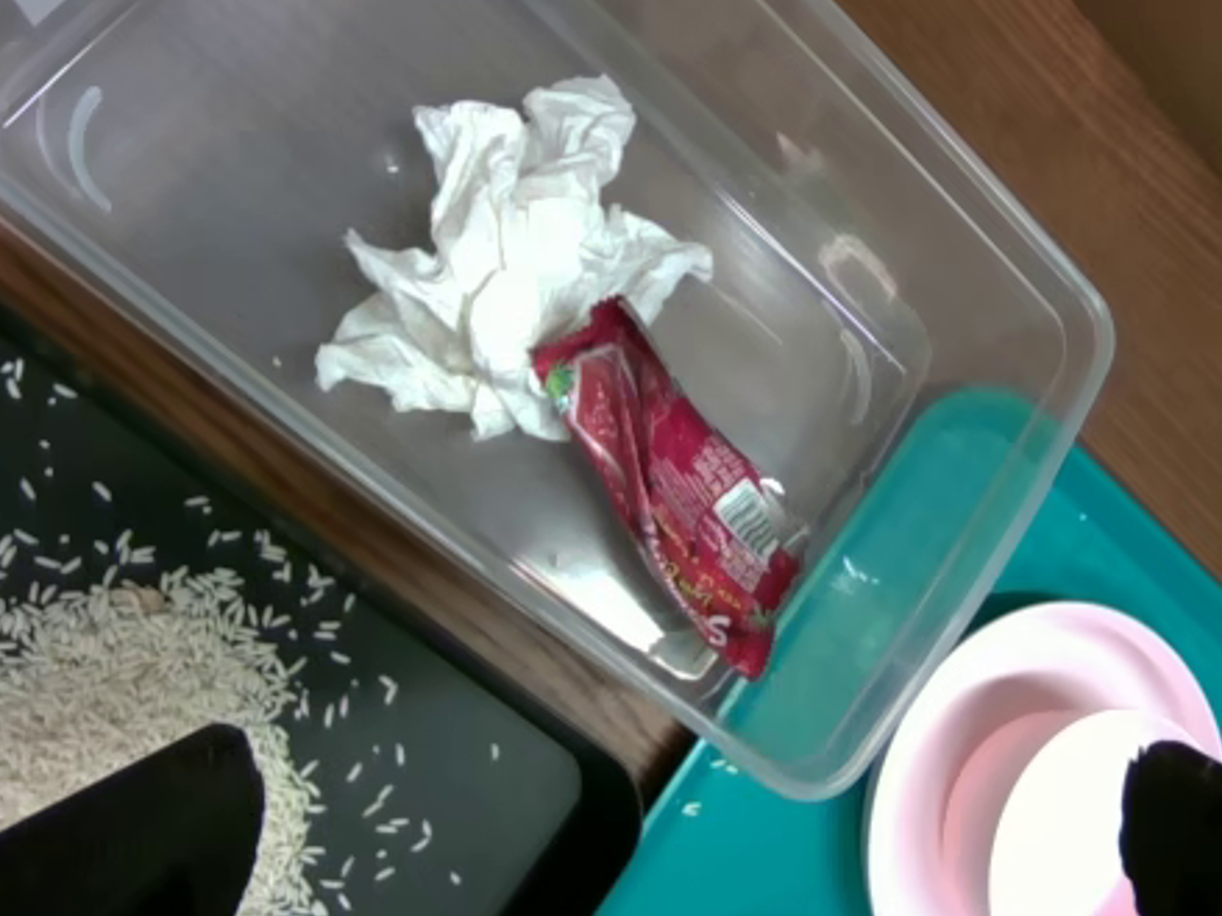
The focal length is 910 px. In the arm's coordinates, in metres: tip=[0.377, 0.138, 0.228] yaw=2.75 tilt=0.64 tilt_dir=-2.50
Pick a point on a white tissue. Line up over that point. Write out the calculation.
White tissue: at (535, 254)
Where the gripper would land: (447, 604)
Gap right in the picture ≈ 0.016 m
Gap up in the picture ≈ 0.110 m
Picture right, in the arm's axes = (cos(yaw), sin(yaw)) = (cos(2.75), sin(2.75)) = (-0.924, 0.382)
Picture up, in the arm's axes = (-sin(yaw), cos(yaw)) = (-0.382, -0.924)
Move = gap right × picture right + gap up × picture up = 0.016 × (-0.924, 0.382) + 0.110 × (-0.382, -0.924) = (-0.057, -0.096) m
Goal = tip + move = (0.377, 0.138) + (-0.057, -0.096) = (0.320, 0.042) m
Distance to move = √((-0.057)² + (-0.096)²) = 0.112 m
Lined up to begin with (within 0.02 m)? 0.112 ≥ 0.02, so no
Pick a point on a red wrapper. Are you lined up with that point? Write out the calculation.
Red wrapper: at (683, 483)
Where the gripper would land: (447, 604)
Gap right in the picture ≈ 0.073 m
Gap up in the picture ≈ 0.043 m
Picture right, in the arm's axes = (cos(yaw), sin(yaw)) = (cos(2.75), sin(2.75)) = (-0.924, 0.382)
Picture up, in the arm's axes = (-sin(yaw), cos(yaw)) = (-0.382, -0.924)
Move = gap right × picture right + gap up × picture up = 0.073 × (-0.924, 0.382) + 0.043 × (-0.382, -0.924) = (-0.084, -0.012) m
Goal = tip + move = (0.377, 0.138) + (-0.084, -0.012) = (0.293, 0.126) m
Distance to move = √((-0.084)² + (-0.012)²) = 0.085 m
Lined up (within 0.02 m)? 0.085 ≥ 0.02, so no
